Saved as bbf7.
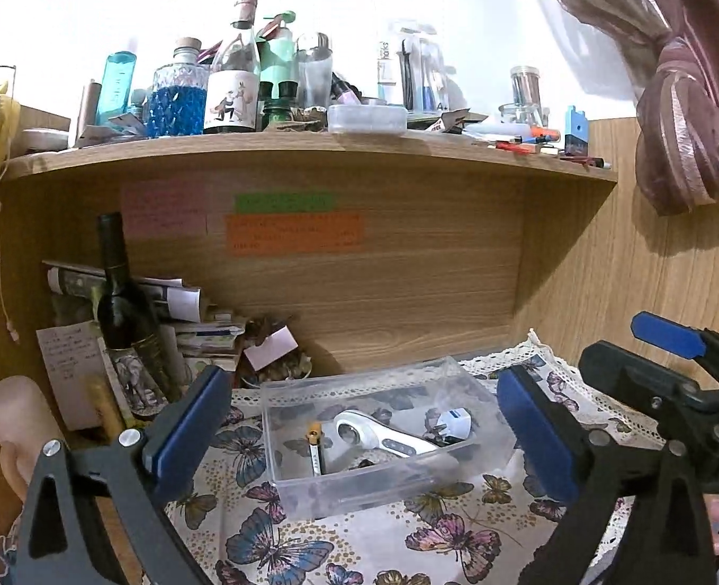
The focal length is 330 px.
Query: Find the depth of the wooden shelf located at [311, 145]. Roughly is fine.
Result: 238mm
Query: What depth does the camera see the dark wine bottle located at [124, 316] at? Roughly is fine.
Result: 265mm
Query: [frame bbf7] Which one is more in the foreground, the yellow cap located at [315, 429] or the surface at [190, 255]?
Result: the yellow cap located at [315, 429]
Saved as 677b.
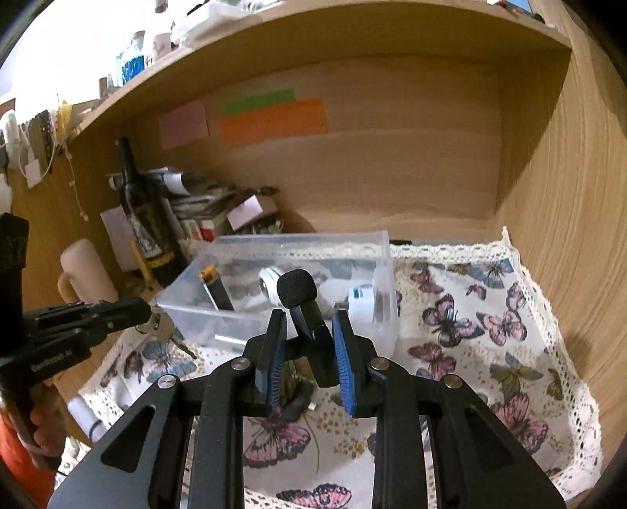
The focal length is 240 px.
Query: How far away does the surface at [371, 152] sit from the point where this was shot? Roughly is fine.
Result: 368mm
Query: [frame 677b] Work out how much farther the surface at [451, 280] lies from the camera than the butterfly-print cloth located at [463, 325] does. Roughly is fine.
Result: 67mm
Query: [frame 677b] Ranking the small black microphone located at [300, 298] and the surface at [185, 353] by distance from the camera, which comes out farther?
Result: the surface at [185, 353]
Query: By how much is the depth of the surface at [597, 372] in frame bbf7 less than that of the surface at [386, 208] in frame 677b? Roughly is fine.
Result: 316mm
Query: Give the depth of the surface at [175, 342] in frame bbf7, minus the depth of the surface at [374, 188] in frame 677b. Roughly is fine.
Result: -65mm
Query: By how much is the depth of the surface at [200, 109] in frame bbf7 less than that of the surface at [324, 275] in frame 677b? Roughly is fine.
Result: 123mm
